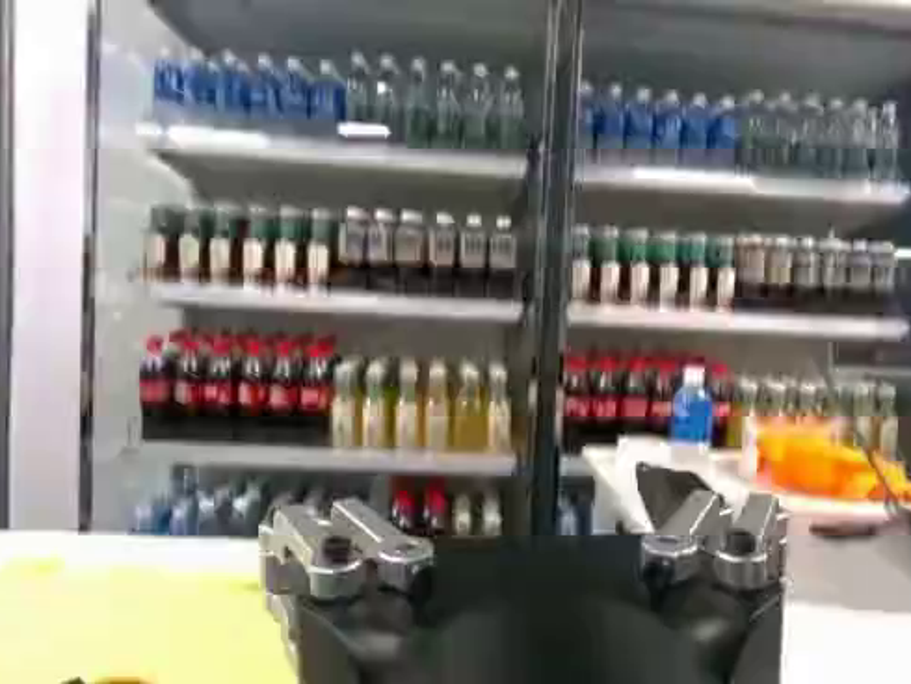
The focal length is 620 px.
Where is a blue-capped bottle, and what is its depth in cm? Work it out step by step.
Location: (668, 112)
Edge pixels: (668, 92), (668, 164)
Size in the image = 164 - 92 = 72 px
Physical size ≈ 16.1 cm
Depth = focal length * physical size / size in the image = 620 * 16.1 / 72 = 138.6 cm
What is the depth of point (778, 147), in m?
1.507
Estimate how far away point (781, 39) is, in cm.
146.5
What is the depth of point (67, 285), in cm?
187.7
